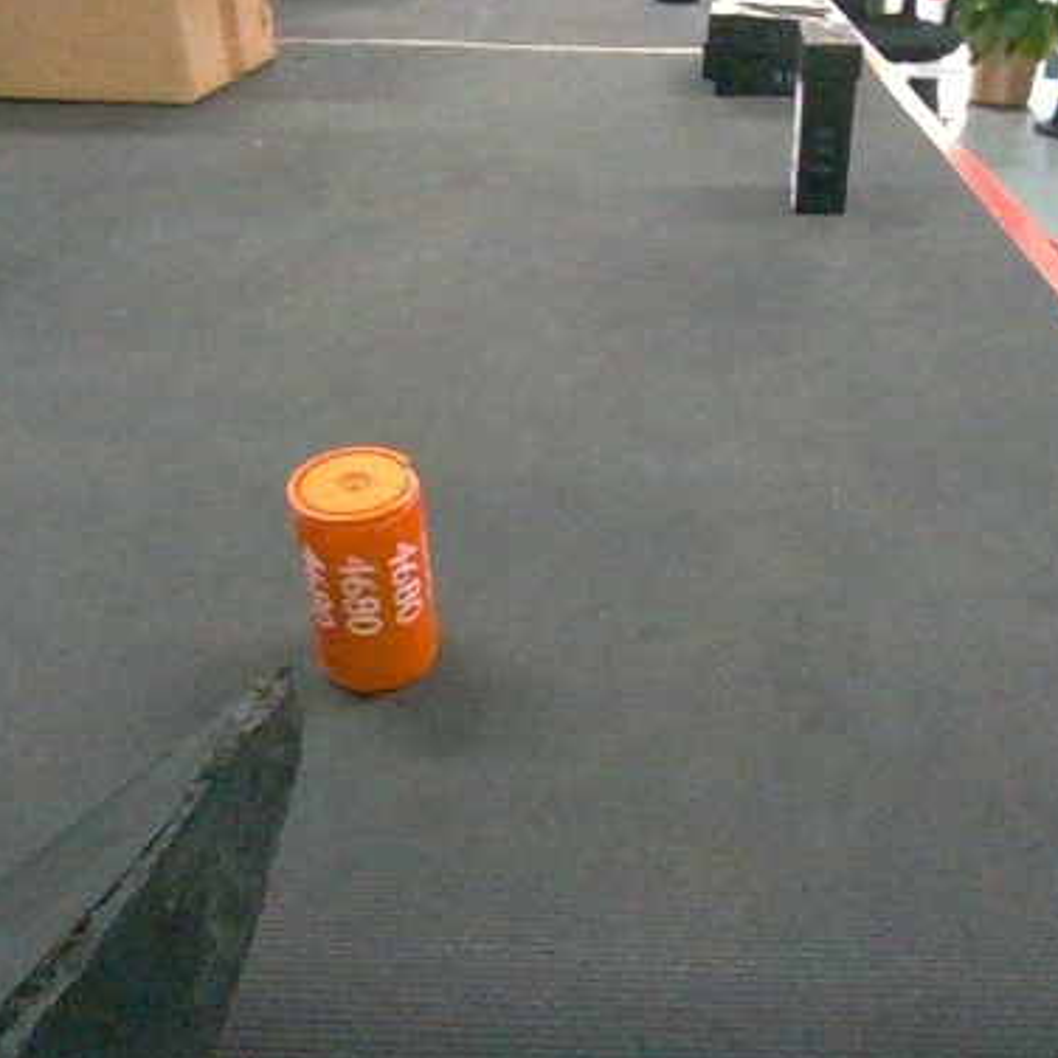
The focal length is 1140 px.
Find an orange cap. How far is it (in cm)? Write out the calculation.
Location: (364, 566)
Opposite edges: (346, 449), (392, 690)
Size in the image = √((392 − 346)² + (690 − 449)²) = 245 px
Real size ≈ 9.0 cm
Depth = focal length × real size ÷ size in the image = 1140 × 9.0 ÷ 245 = 41.9 cm
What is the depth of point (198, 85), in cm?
118.9
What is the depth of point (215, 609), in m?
0.460
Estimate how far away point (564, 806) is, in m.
0.376
